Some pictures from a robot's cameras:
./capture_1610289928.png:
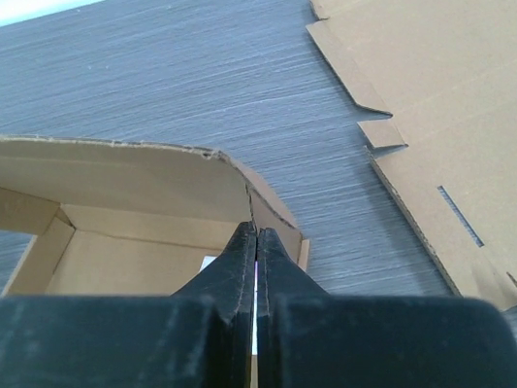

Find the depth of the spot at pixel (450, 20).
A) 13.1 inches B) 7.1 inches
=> A) 13.1 inches
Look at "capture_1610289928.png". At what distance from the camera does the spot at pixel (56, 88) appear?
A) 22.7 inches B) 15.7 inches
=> B) 15.7 inches
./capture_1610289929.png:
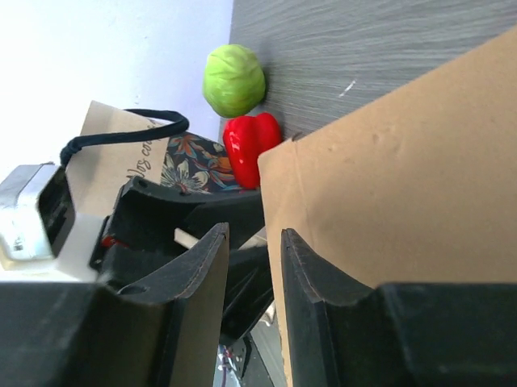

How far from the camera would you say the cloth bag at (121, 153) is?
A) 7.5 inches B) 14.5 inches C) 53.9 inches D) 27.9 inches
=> B) 14.5 inches
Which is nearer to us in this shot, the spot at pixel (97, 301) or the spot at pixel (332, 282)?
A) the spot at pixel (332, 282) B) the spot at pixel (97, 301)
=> B) the spot at pixel (97, 301)
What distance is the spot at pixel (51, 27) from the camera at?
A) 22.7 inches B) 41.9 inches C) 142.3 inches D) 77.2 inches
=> A) 22.7 inches
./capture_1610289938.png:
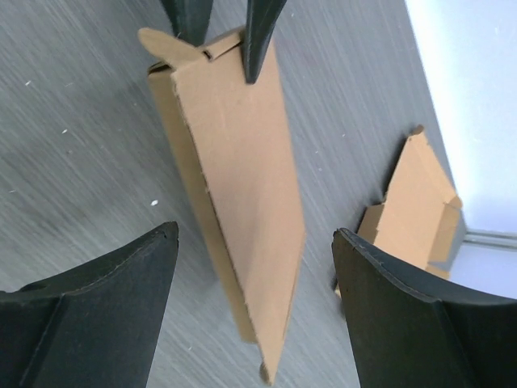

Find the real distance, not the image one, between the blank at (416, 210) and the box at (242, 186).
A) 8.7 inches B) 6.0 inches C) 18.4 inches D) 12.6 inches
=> C) 18.4 inches
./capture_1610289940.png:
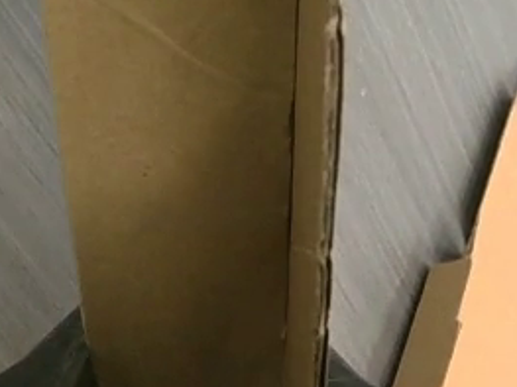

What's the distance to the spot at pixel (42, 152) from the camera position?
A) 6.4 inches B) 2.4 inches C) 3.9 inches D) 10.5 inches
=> D) 10.5 inches
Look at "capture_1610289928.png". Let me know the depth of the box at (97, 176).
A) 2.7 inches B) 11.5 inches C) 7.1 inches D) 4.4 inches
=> C) 7.1 inches
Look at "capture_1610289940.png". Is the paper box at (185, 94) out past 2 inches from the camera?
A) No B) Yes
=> B) Yes
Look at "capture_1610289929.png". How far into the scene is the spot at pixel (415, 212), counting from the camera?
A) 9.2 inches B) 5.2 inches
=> B) 5.2 inches
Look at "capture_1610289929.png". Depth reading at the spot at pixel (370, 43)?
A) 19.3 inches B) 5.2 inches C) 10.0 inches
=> C) 10.0 inches
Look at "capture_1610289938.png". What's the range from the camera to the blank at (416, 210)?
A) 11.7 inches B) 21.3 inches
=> B) 21.3 inches
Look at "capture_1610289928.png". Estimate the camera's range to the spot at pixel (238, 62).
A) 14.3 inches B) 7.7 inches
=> A) 14.3 inches
